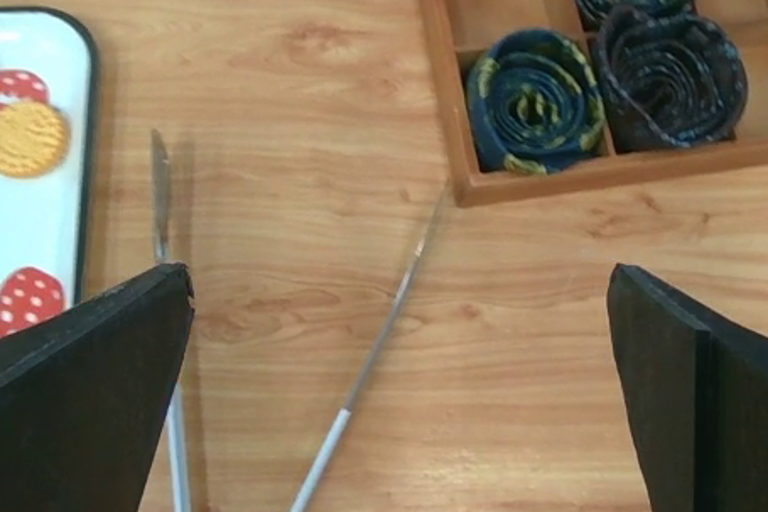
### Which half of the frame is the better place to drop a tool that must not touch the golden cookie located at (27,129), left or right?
right

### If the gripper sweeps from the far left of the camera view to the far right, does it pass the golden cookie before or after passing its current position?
before

